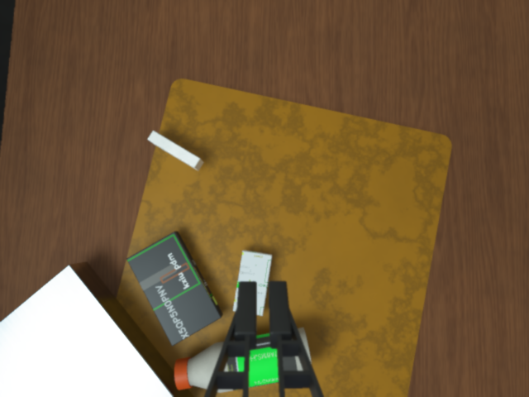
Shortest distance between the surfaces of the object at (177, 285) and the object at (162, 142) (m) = 0.075
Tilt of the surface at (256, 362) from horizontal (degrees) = 14
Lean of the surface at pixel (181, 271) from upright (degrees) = 90
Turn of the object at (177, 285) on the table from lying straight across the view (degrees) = 60
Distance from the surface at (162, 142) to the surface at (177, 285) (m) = 0.162
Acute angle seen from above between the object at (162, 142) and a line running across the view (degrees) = 31
